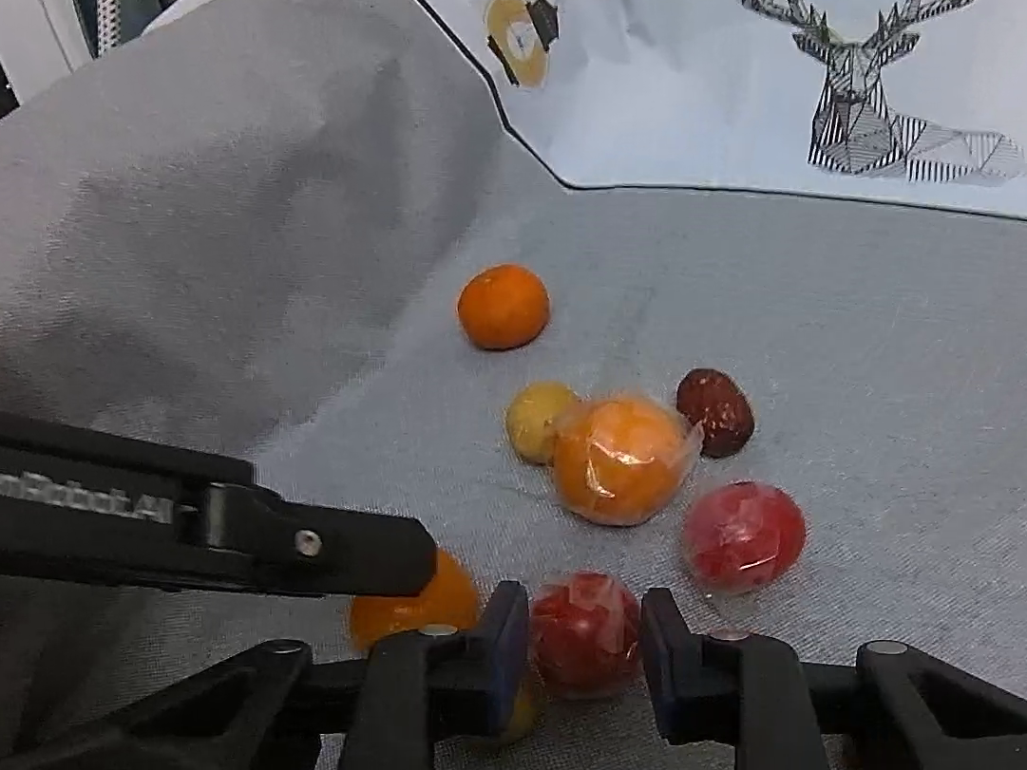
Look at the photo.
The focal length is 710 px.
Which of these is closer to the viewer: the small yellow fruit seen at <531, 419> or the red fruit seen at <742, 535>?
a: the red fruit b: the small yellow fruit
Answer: a: the red fruit
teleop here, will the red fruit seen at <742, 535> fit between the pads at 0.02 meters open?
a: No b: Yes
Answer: a: No
